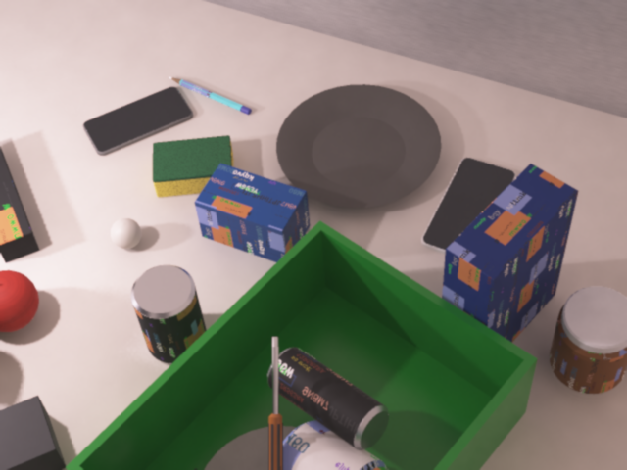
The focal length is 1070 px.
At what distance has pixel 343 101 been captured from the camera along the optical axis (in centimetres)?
151.8

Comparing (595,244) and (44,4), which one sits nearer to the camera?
(595,244)

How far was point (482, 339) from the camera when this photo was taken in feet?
3.80

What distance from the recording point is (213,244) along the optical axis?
4.574 feet

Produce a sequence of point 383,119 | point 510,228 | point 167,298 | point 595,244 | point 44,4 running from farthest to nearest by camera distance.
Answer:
1. point 44,4
2. point 383,119
3. point 595,244
4. point 167,298
5. point 510,228

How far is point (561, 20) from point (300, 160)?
39.2cm

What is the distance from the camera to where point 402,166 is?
145.0cm

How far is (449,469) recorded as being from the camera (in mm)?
1068

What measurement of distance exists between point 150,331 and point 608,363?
0.52 meters

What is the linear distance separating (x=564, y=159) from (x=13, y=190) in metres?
0.74

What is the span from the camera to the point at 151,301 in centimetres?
121.2

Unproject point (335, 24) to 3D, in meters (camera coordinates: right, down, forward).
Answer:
(0.033, -0.313, 1.597)

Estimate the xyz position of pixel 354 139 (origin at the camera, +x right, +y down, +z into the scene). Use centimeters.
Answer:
(5.6, -13.2, 148.5)

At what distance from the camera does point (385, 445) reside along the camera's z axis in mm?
1206

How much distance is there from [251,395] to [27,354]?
284 millimetres

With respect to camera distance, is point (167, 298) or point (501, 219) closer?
point (501, 219)

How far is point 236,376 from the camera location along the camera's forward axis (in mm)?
1269

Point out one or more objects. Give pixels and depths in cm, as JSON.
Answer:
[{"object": "plate", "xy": [359, 146], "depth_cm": 147.7}, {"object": "can", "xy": [168, 311], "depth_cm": 120.2}]
